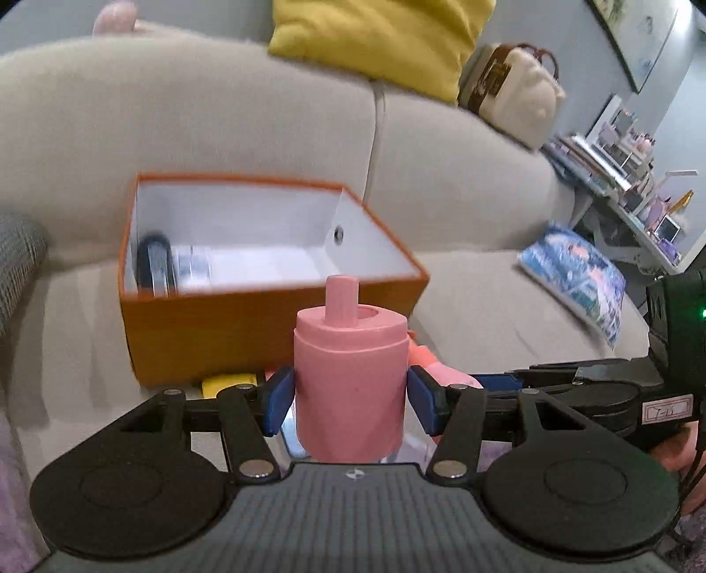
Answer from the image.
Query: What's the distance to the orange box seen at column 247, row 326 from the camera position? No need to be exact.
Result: It's roughly 26 cm from the lens.
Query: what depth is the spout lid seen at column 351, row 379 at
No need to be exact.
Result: The spout lid seen at column 351, row 379 sits about 12 cm away.
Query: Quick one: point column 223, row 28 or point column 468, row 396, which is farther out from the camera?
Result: I'd go with point column 223, row 28.
